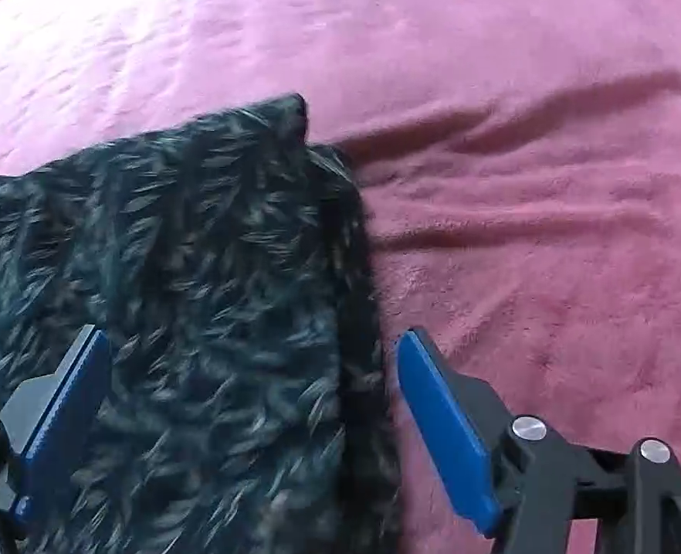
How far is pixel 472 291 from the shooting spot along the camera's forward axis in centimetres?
17.4

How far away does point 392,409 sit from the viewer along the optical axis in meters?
0.16

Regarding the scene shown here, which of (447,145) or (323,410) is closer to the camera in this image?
(323,410)

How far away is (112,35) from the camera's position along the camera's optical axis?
358 millimetres

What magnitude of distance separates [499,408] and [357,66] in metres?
0.21

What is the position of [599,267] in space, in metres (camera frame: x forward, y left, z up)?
(0.165, -0.100, 0.000)

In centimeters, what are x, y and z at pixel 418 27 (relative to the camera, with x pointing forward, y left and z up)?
(25.5, -5.2, 14.5)

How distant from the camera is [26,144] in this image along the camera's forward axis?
11.90 inches

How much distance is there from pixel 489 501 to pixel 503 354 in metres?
0.09

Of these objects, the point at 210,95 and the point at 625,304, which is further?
the point at 210,95

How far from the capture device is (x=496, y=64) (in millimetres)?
226

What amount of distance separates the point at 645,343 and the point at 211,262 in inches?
6.45

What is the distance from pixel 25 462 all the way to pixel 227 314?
101 mm

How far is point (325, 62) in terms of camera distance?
25.8cm

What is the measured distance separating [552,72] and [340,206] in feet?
0.45

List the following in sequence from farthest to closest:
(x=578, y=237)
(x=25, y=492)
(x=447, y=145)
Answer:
(x=447, y=145) → (x=578, y=237) → (x=25, y=492)

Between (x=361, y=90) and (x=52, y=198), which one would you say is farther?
(x=361, y=90)

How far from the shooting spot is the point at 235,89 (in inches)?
10.44

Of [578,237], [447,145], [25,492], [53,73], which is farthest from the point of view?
[53,73]

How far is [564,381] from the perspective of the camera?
0.484ft

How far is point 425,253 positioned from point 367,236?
0.079 feet

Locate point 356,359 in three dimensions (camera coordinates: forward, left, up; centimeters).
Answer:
(16.1, -0.6, -2.8)

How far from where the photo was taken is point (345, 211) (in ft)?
0.62
